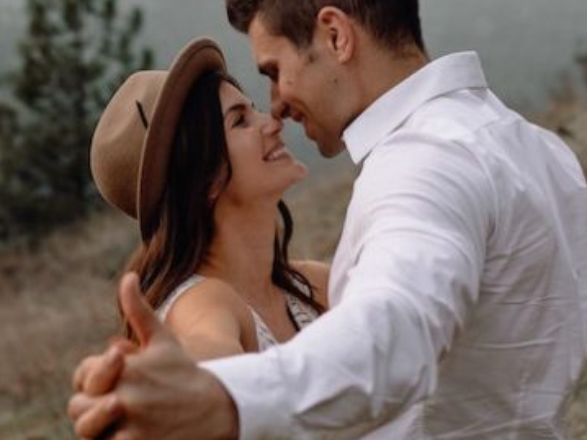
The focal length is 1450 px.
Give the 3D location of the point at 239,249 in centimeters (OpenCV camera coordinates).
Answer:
(-9, 5, 253)

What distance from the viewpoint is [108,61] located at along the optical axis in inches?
986

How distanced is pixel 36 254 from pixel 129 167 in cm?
1886

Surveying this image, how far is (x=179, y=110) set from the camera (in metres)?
2.48

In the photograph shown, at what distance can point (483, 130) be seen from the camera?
1.96 m

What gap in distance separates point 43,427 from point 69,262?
959cm

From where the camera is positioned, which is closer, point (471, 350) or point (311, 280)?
point (471, 350)

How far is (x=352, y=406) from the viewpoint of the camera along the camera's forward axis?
5.00 ft

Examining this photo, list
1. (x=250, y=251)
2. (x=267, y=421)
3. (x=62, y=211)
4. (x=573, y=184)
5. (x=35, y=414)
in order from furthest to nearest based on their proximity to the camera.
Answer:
(x=62, y=211)
(x=35, y=414)
(x=250, y=251)
(x=573, y=184)
(x=267, y=421)

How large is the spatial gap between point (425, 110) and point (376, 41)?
0.56ft

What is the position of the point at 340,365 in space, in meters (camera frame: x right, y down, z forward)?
(0.05, 0.15, 1.51)

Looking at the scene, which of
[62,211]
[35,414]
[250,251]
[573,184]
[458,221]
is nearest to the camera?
[458,221]

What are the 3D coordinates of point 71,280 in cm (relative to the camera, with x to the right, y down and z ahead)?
(-264, 72, 1716)

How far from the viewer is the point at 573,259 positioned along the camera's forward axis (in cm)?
210

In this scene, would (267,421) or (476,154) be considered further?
(476,154)

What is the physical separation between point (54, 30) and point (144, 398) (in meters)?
23.5

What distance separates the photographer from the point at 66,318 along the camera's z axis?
12937 millimetres

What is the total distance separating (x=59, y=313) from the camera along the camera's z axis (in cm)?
1373

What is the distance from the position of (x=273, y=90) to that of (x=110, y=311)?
380 inches

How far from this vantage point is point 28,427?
9668 millimetres

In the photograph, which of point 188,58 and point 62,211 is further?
point 62,211

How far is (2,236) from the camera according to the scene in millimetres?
23028

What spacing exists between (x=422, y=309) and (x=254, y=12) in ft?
2.24
